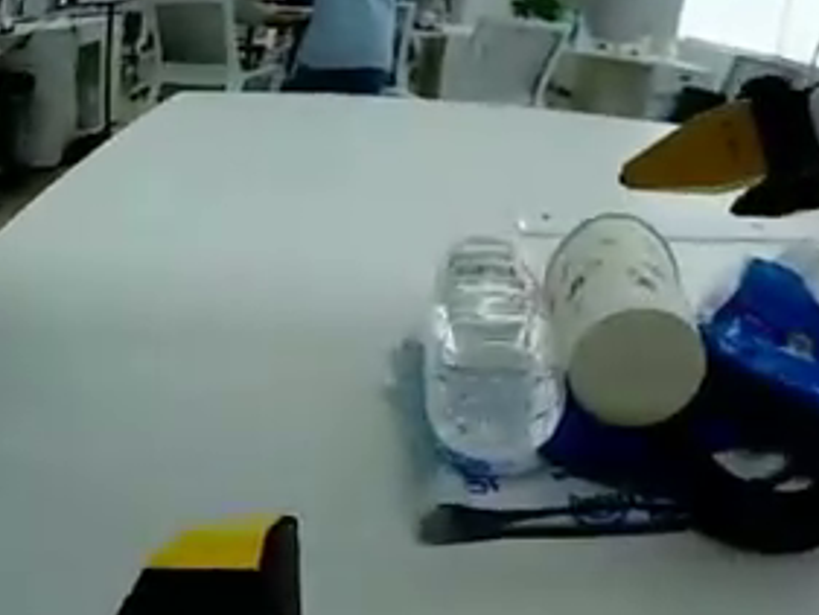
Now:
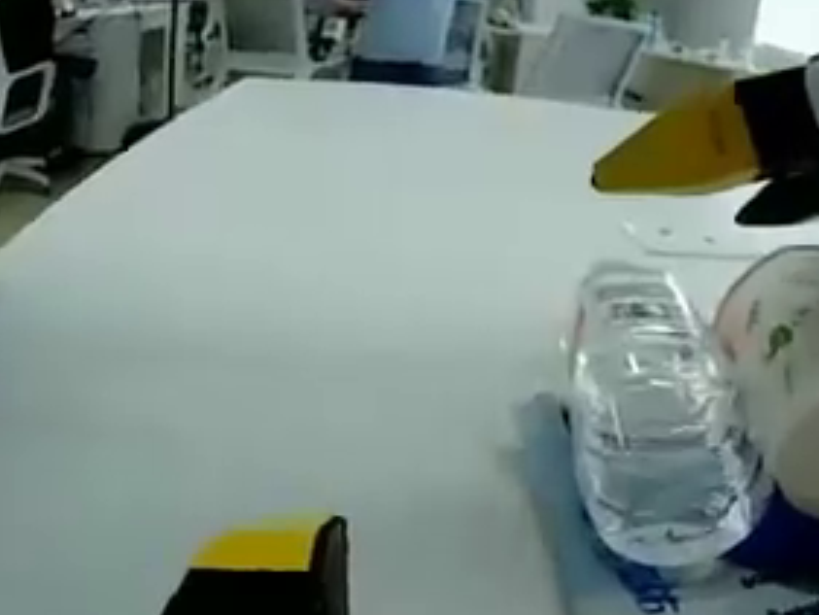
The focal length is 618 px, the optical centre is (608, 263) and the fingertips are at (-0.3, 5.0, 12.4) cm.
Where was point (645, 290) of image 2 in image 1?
[490, 255]
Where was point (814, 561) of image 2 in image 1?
[609, 460]
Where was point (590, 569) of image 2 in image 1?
[434, 464]
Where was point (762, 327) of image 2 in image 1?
[568, 278]
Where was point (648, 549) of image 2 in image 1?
[478, 447]
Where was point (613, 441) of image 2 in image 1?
[454, 369]
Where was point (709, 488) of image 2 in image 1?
[526, 401]
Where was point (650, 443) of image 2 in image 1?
[483, 370]
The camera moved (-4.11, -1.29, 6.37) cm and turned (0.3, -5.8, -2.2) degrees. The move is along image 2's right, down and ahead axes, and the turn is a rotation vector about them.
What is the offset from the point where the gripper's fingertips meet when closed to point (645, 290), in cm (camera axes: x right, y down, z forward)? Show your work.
Match in image 1: (490, 255)
Lens distortion: small
Without the rotation = (490, 255) rotated by (-0.3, 5.8, 2.2) degrees = (554, 255)
Shift in x = 554 − 645 = -91 px
Pixels from centre = 554 − 608 = -54 px
Depth = (focal length × move right − pixels from centre × move ahead) ÷ shift = (618 × (-4.11) − (-54) × 6.37) ÷ (-91) = (-2539.98 − (-343.98)) ÷ (-91) = -2196 ÷ (-91) = 24.1 cm
Right of the camera = (x − centre x) × depth ÷ focal length = (645 − 608) × 24.1 ÷ 618 = 1.4 cm
Down from the camera = (y − centre y) × depth ÷ focal length = (290 − 263) × 24.1 ÷ 618 = 1.1 cm
From the fingertips = (right, down, depth) − fingertips = (1.4, 1.1, 24.1) − (-0.3, 5.0, 12.4) = (1.7, -3.9, 11.7) cm
Would closing now pinch that exact spot? no
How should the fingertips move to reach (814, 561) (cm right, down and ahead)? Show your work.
Match in image 1: (609, 460)
Lens distortion: too large to triangulate
Depth ≈ 17.9 cm
Right of the camera ≈ 6.8 cm
Down from the camera ≈ 9.8 cm
From the fingertips = (right, down, depth) − fingertips = (6.8, 9.8, 17.9) − (-0.3, 5.0, 12.4) = (7.1, 4.8, 5.5) cm
Would closing now pinch that exact spot? no
